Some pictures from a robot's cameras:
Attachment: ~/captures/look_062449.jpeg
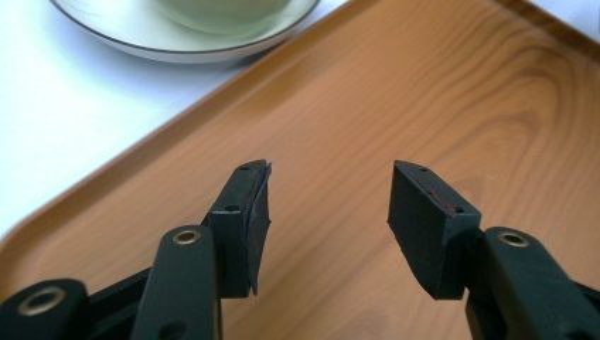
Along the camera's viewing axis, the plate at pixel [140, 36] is one hundred ninety-five millimetres out.
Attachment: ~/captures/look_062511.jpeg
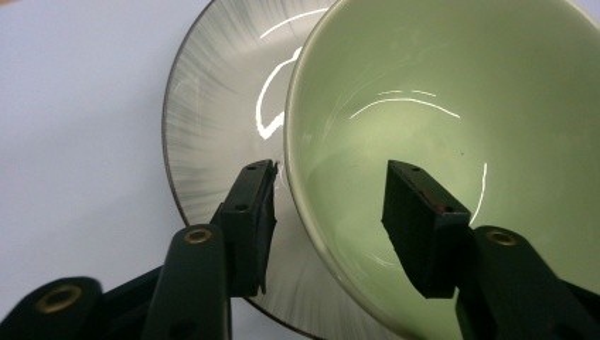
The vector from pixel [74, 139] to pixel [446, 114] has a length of one hundred seventy-seven millimetres.
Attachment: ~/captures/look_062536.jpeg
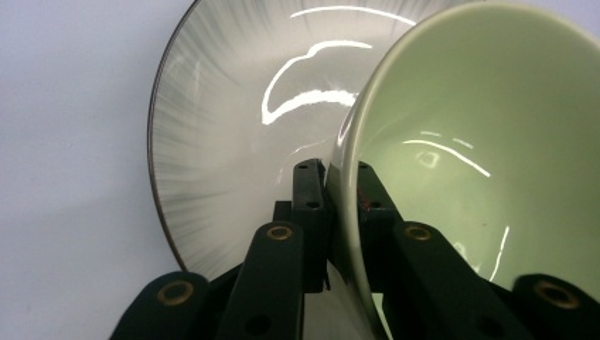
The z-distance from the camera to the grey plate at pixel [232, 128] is one hundred twenty-five millimetres.
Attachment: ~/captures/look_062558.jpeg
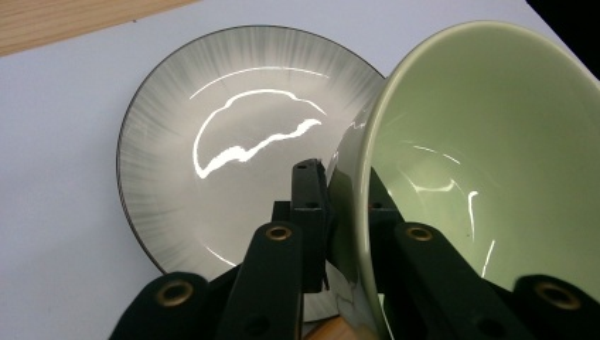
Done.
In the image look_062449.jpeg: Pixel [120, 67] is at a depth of one hundred ninety-one millimetres.
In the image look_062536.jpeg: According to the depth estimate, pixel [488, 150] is one hundred forty millimetres from the camera.
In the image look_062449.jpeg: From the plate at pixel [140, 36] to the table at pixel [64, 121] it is seventy millimetres.
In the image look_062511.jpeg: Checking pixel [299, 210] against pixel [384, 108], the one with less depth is pixel [299, 210].
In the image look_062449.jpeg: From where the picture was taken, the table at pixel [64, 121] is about one hundred seventy-two millimetres away.
